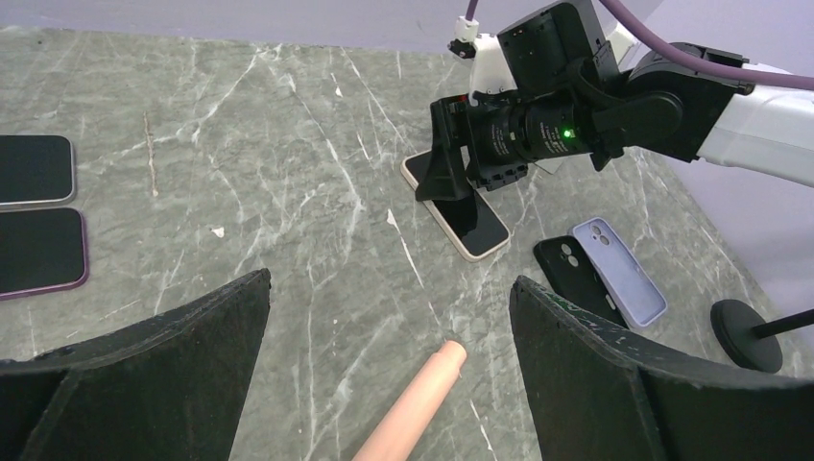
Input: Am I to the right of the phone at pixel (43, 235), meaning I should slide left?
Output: Yes.
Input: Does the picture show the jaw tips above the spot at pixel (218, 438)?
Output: Yes.
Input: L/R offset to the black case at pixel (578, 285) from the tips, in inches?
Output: Around 8.6 in to the right.
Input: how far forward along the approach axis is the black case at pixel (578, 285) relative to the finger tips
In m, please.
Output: Roughly 0.195 m ahead of the tips.
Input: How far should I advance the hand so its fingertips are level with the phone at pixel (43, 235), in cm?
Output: Looks like 11.8 cm.
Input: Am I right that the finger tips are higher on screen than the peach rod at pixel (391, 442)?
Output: Yes.
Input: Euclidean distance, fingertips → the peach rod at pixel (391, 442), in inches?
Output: I'd put it at 8.6 in.
